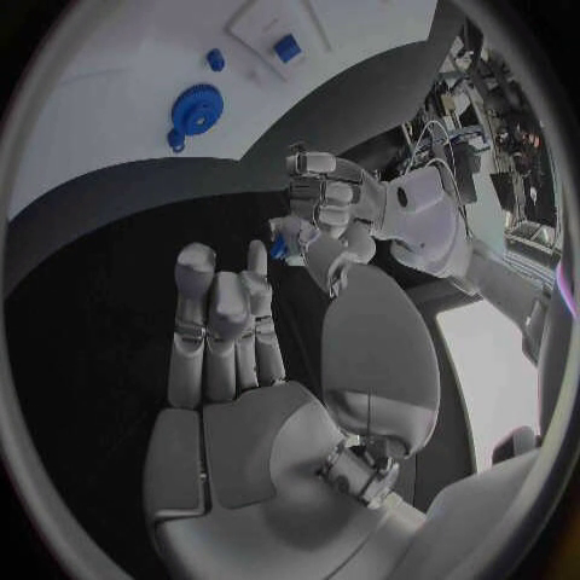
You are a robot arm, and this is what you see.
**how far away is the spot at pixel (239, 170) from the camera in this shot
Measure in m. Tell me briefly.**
The spot at pixel (239, 170) sits 0.344 m from the camera.

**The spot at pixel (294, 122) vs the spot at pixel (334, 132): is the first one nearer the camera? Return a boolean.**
true

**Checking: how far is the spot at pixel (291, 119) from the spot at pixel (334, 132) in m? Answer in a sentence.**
In the real scene, the spot at pixel (291, 119) and the spot at pixel (334, 132) are separated by 0.180 m, point to point.

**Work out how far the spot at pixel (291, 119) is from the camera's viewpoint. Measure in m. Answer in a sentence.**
The z-distance from the camera to the spot at pixel (291, 119) is 0.238 m.

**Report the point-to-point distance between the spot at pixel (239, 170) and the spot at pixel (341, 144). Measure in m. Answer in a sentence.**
The 3D distance between the spot at pixel (239, 170) and the spot at pixel (341, 144) comes to 0.346 m.

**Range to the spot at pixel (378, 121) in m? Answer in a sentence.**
The estimated depth of the spot at pixel (378, 121) from the camera is 0.336 m.

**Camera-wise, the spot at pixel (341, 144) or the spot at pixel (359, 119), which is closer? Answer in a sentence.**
Between the spot at pixel (341, 144) and the spot at pixel (359, 119), the one closer to the camera is the spot at pixel (359, 119).

